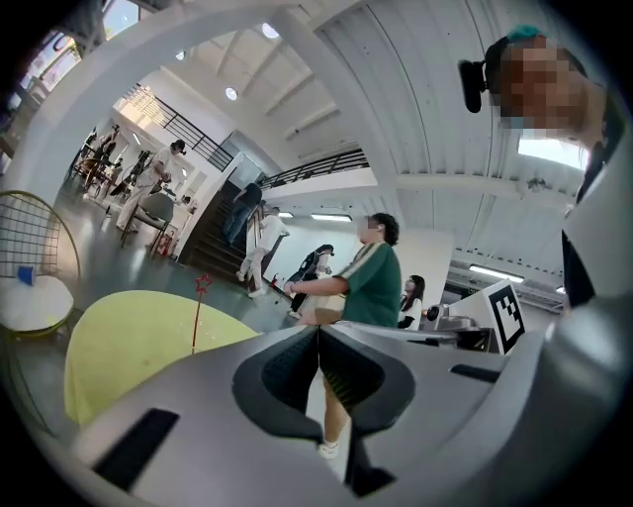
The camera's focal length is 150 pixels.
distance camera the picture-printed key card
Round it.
Picture-printed key card not visible.
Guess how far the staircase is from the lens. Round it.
Approx. 273 centimeters.
